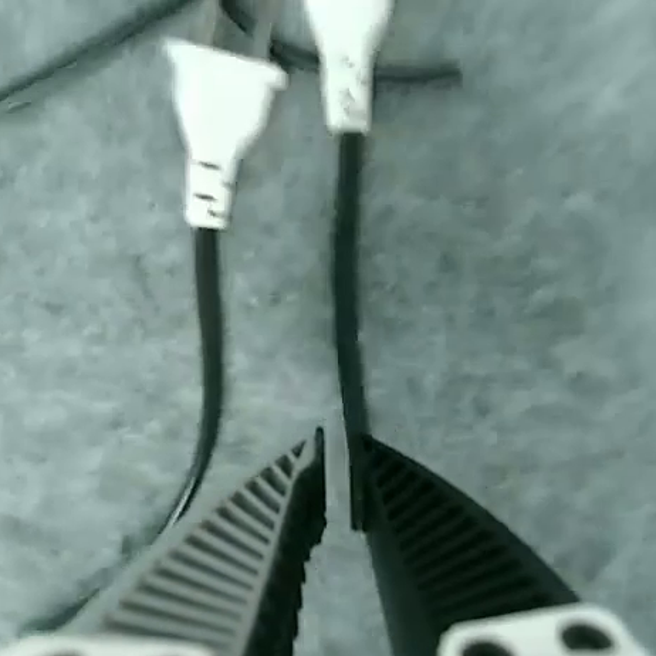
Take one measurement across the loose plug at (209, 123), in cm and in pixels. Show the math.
True span ≈ 3.2 cm
Edge pixels: (185, 218), (228, 52)
Span in the image = sqrt((228 - 185)^2 + (218 - 52)^2) = 171 px
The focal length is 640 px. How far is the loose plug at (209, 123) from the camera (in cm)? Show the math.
Distance from the camera = focal length * true span / span in the image = 640 * 3.2 / 171 = 12.0 cm
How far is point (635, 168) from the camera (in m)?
0.12
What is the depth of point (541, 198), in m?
0.13
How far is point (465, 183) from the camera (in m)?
0.13
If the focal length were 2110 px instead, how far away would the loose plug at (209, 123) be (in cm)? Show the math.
Distance from the camera = focal length * true span / span in the image = 2110 * 3.2 / 171 = 39.5 cm
